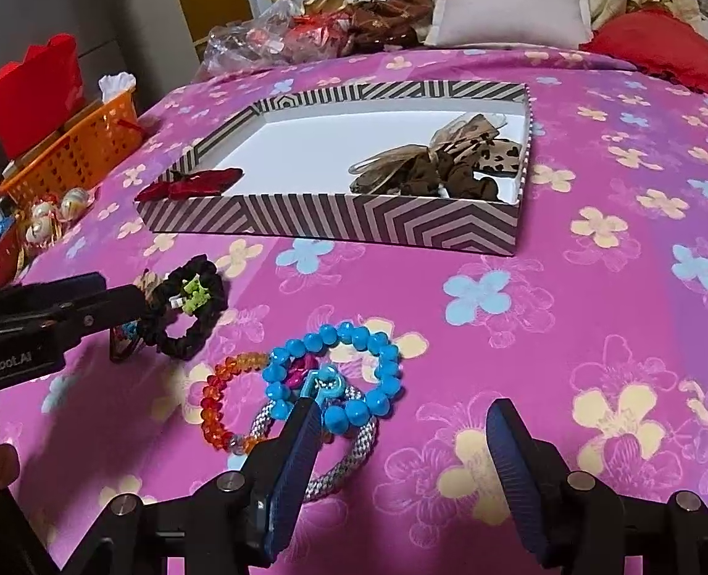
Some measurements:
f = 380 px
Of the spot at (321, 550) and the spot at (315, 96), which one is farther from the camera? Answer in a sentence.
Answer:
Comparing the spot at (321, 550) and the spot at (315, 96), the more distant object is the spot at (315, 96).
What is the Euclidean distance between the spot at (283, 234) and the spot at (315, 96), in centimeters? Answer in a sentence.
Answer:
Between the spot at (283, 234) and the spot at (315, 96), the distance is 23.8 cm.
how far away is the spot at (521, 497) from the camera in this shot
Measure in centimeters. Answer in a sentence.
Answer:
The spot at (521, 497) appears at a camera distance of 6.9 cm.
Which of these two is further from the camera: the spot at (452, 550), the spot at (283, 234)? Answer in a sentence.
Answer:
Comparing the spot at (452, 550) with the spot at (283, 234), the object at greater depth is the spot at (283, 234).
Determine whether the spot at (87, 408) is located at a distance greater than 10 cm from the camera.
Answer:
yes
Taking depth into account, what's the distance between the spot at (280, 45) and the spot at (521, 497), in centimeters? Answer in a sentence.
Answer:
The distance separating the spot at (280, 45) and the spot at (521, 497) is roughly 110.6 cm.
